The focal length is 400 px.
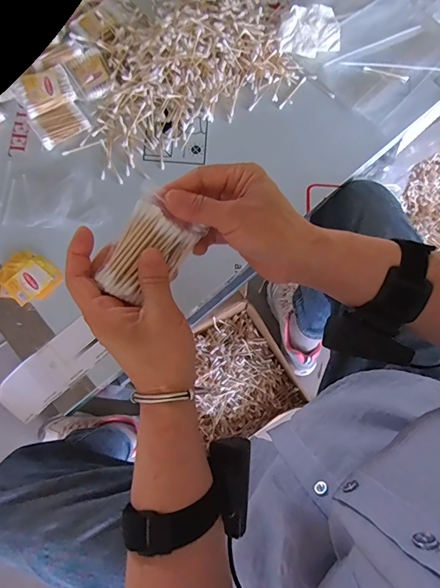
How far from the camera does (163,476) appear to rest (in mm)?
278

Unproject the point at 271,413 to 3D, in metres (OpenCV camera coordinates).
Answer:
(0.118, 0.272, 0.914)

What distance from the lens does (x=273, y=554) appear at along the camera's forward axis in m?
0.35

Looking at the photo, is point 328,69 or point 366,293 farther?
point 328,69

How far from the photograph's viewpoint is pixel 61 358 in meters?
0.51

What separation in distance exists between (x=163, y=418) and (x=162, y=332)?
0.204ft

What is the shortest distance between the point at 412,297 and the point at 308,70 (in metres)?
0.47

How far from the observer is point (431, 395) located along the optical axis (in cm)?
40.5

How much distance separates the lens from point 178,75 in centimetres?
57.4

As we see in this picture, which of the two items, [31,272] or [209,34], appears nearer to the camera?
[31,272]

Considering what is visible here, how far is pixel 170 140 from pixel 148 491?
0.47 metres

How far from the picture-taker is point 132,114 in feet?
1.91

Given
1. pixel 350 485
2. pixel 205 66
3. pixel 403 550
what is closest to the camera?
pixel 403 550

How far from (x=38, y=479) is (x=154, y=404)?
0.876 ft

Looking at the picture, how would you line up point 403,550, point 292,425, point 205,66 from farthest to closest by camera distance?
point 205,66
point 292,425
point 403,550

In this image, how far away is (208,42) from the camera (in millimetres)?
580

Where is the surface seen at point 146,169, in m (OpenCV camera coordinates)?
(-0.105, -0.176, 0.572)

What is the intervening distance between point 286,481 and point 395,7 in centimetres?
71.7

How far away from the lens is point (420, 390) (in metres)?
0.41

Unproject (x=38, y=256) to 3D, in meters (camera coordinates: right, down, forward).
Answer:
(-0.240, -0.049, 0.530)

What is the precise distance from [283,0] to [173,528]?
2.485 feet

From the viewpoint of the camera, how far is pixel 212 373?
0.90 meters

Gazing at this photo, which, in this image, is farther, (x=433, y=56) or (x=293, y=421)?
(x=433, y=56)
